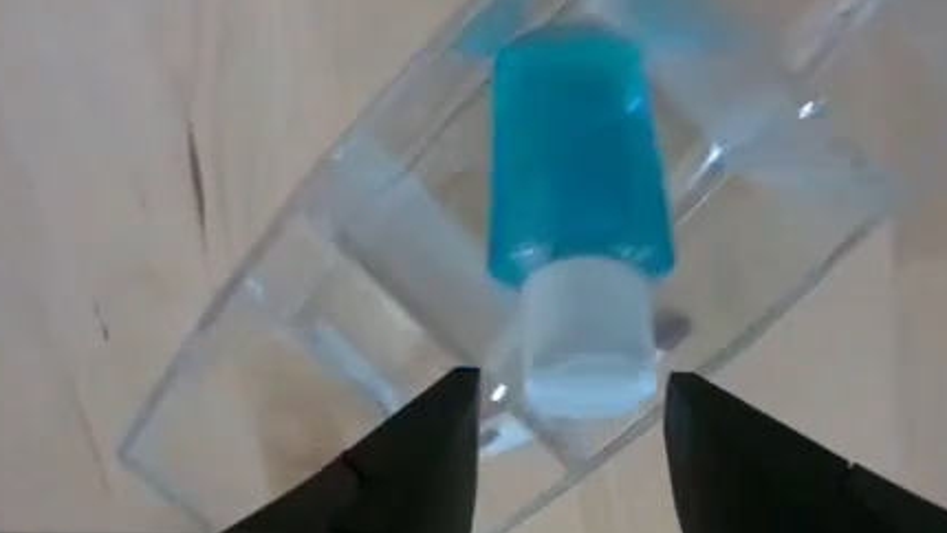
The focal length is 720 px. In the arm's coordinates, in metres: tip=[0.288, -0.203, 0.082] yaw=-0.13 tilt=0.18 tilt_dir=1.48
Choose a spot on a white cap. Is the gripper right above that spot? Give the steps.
White cap: at (589, 340)
Where the gripper would land: (570, 400)
Offset right in the picture ≈ 0.003 m
Offset up in the picture ≈ 0.010 m
Picture right, in the arm's axes = (cos(yaw), sin(yaw)) = (cos(-0.13), sin(-0.13)) = (0.992, -0.130)
Picture up, in the arm's axes = (-sin(yaw), cos(yaw)) = (0.130, 0.992)
Move = offset right × picture right + offset up × picture up = 0.003 × (0.992, -0.130) + 0.010 × (0.130, 0.992) = (0.004, 0.010) m
Target = tip + move = (0.288, -0.203) + (0.004, 0.010) = (0.292, -0.193) m
Distance to move = √(0.004² + 0.010²) = 0.011 m
Lined up (within 0.02 m)? 0.011 < 0.02, so yes
